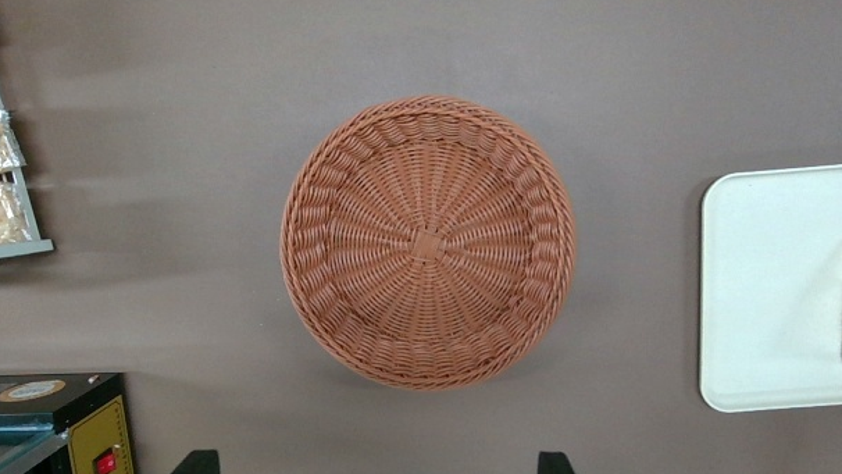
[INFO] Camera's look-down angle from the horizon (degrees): 84
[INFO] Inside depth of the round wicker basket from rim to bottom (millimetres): 45
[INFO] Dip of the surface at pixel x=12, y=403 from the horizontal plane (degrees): 89
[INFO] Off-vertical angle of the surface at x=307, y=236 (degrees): 33
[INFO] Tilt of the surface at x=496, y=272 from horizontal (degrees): 1
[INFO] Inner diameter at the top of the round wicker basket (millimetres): 274
